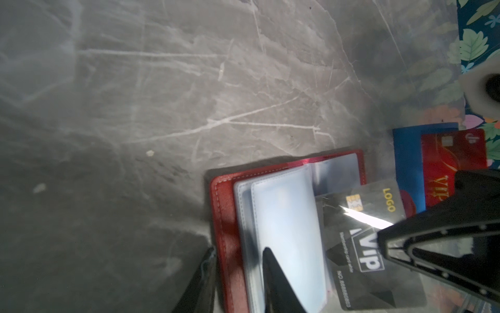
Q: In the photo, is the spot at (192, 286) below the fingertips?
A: Yes.
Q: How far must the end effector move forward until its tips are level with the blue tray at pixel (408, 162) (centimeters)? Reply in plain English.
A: Depth-wise, along the approach, the blue tray at pixel (408, 162) lies in front of the fingers by 12.2 centimeters.
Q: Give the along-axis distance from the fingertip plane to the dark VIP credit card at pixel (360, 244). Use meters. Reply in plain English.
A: Measured along the approach axis, the fingertips are short of the dark VIP credit card at pixel (360, 244) by 0.021 meters.
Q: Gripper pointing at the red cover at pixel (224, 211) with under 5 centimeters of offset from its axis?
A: yes
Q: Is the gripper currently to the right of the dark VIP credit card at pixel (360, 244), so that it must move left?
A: no
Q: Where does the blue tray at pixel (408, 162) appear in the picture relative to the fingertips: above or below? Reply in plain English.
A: The blue tray at pixel (408, 162) appears above the fingertips in the picture.
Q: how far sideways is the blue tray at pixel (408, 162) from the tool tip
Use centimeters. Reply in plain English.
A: Taken left-right from the claw, the blue tray at pixel (408, 162) is located 19.9 centimeters right.
